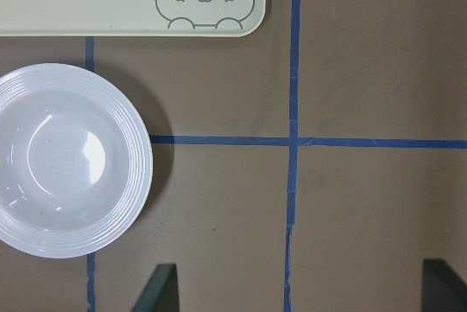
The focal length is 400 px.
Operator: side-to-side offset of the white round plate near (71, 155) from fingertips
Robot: left: 24.9 centimeters
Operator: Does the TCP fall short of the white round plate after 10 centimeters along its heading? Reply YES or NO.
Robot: YES
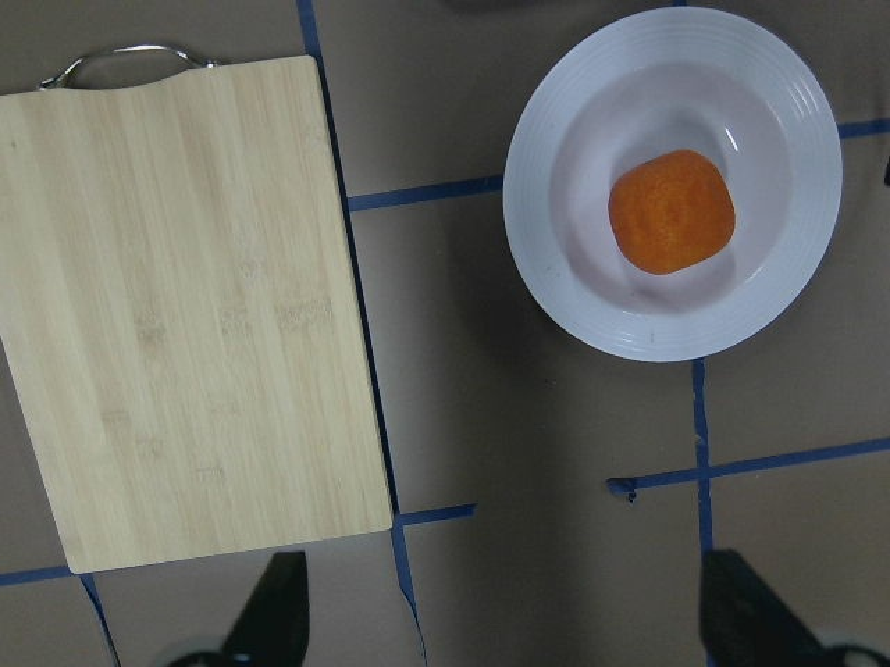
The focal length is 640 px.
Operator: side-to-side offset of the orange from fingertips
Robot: right: 12.2 centimeters
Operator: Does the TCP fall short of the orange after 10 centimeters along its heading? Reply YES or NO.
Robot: YES
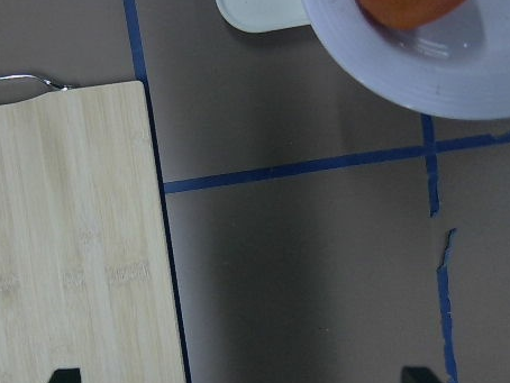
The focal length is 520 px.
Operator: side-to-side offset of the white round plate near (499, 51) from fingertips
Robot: right: 21.2 centimeters
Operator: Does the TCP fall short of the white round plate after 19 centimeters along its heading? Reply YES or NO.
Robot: YES
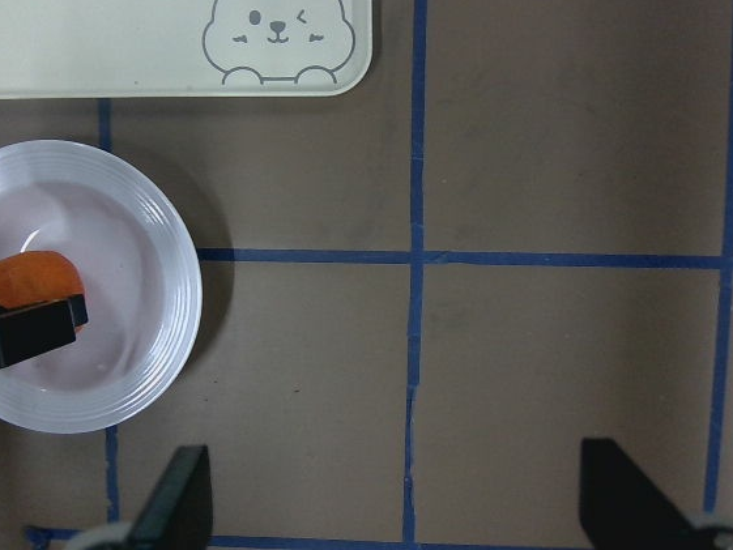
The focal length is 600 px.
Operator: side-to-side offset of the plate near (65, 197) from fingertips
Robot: left: 22.8 centimeters
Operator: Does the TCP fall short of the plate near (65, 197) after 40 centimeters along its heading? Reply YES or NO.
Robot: NO
